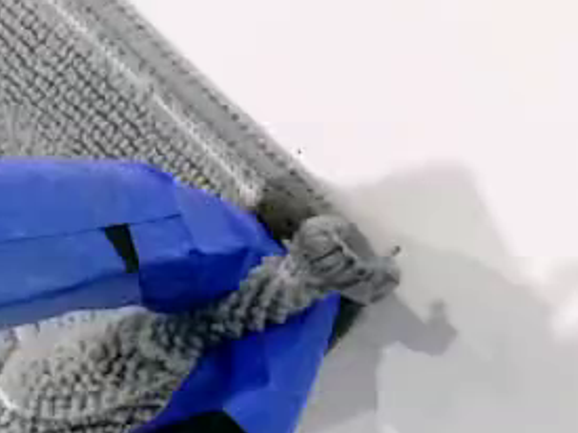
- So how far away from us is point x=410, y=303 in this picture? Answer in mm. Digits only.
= 141
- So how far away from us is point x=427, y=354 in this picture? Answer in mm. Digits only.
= 143
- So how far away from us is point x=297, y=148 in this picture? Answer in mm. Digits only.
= 139
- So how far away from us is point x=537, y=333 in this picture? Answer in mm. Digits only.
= 133
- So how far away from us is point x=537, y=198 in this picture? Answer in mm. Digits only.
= 125
